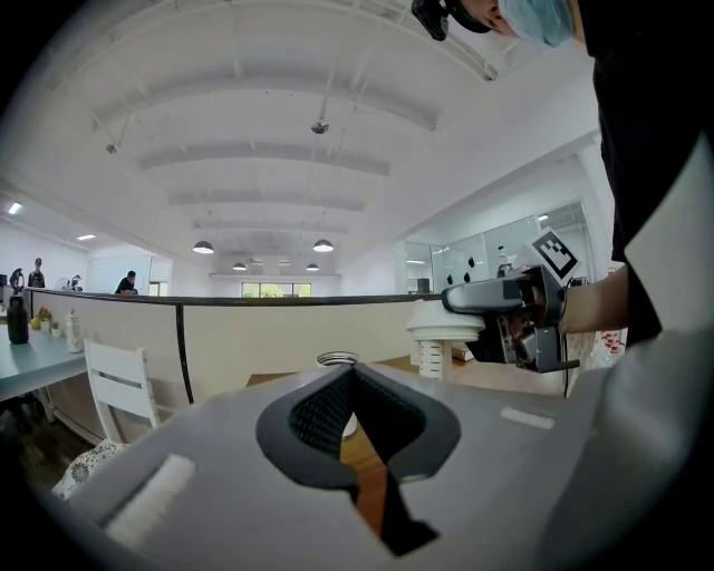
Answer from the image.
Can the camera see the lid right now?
yes

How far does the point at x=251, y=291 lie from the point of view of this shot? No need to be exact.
18 feet

